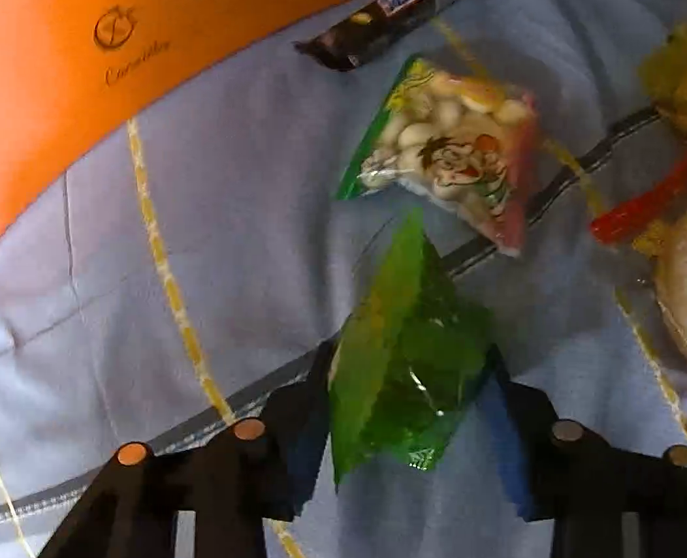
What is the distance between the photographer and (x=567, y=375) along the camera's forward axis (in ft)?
0.323

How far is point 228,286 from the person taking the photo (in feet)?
0.398

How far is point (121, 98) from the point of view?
14.0cm

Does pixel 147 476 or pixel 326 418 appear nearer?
pixel 147 476

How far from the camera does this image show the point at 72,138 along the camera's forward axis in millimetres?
139

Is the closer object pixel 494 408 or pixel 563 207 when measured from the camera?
pixel 494 408

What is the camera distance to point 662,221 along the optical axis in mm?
103

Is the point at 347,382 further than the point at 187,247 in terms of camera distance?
No

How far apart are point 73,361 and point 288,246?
0.312 feet

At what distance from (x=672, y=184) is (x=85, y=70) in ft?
0.739

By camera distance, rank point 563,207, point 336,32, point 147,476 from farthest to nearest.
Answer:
point 336,32 → point 563,207 → point 147,476

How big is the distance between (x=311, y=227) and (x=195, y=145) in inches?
2.35

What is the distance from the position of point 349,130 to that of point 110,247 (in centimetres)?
9.8

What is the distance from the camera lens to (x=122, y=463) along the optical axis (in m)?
0.072

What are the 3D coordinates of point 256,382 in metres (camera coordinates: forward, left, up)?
(0.112, 0.026, -0.030)

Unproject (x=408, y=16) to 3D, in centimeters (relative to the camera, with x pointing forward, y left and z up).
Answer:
(13.8, -2.3, 10.7)

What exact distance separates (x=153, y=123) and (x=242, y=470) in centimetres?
13.9

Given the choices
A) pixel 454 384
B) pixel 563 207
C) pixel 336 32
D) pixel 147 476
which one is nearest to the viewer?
pixel 147 476

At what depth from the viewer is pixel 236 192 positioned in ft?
0.426

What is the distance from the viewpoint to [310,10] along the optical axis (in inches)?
5.88

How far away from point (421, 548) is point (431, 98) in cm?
13.1

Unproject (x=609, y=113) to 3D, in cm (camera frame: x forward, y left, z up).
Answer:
(11.8, -9.9, 6.3)

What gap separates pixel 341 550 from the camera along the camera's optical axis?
0.096 metres
